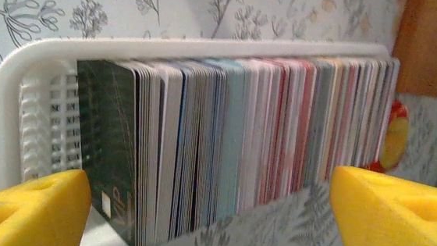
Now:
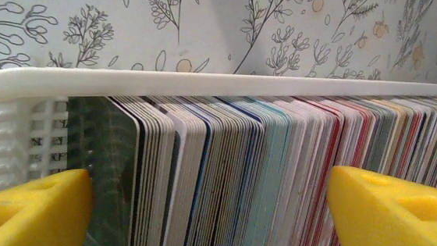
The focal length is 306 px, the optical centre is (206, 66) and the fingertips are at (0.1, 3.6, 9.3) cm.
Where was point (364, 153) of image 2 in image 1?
[312, 96]
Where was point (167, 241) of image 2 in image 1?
[162, 161]
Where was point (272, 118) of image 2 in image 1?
[232, 68]
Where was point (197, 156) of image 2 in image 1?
[178, 96]
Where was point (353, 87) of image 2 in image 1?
[300, 48]
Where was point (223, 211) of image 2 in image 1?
[202, 140]
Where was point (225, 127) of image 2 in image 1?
[197, 75]
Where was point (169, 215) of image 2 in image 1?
[162, 140]
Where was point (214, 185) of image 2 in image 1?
[193, 119]
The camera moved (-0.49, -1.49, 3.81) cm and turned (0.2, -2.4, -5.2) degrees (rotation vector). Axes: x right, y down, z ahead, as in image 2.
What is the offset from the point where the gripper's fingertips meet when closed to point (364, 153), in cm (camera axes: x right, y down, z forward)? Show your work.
In image 1: (312, 96)
Lens distortion: small
Corrected for the turn = (312, 96) rotated by (-0.2, 2.4, 5.2) degrees = (323, 108)
Shift in y = 108 - 153 = -45 px
Pixels from centre = 108 - 66 = 42 px
Depth = (focal length * move down - pixels from centre * move ahead) / shift = (306 * (-1.49) - 42 * 3.81) / (-45) = (-455.94 - 160.02) / (-45) = -615.96 / (-45) = 13.7 cm
Right of the camera = (x - centre x) * depth / focal length = (364 - 206) * 13.7 / 306 = 7.1 cm
Down from the camera = (y - centre y) * depth / focal length = (153 - 66) * 13.7 / 306 = 3.9 cm
Offset = (right, down, depth) - fingertips = (7.1, 3.9, 13.7) - (0.1, 3.6, 9.3) = (7.0, 0.3, 4.4) cm
If I closed now, would that point be between the fingertips? no
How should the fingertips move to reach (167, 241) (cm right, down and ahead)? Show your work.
In image 1: (162, 161)
Lens distortion: small
Corrected for the turn = (162, 161) rotated by (-0.2, 2.4, 5.2) degrees = (167, 158)
Shift in y = 158 - 241 = -83 px
Pixels from centre = 158 - 66 = 92 px
Depth = (focal length * move down - pixels from centre * move ahead) / shift = (306 * (-1.49) - 92 * 3.81) / (-83) = (-455.94 - 350.52) / (-83) = -806.46 / (-83) = 9.7 cm
Right of the camera = (x - centre x) * depth / focal length = (167 - 206) * 9.7 / 306 = -1.2 cm
Down from the camera = (y - centre y) * depth / focal length = (241 - 66) * 9.7 / 306 = 5.5 cm
Offset = (right, down, depth) - fingertips = (-1.2, 5.5, 9.7) - (0.1, 3.6, 9.3) = (-1.3, 1.9, 0.4) cm
If I closed now, would that point be between the fingertips? no
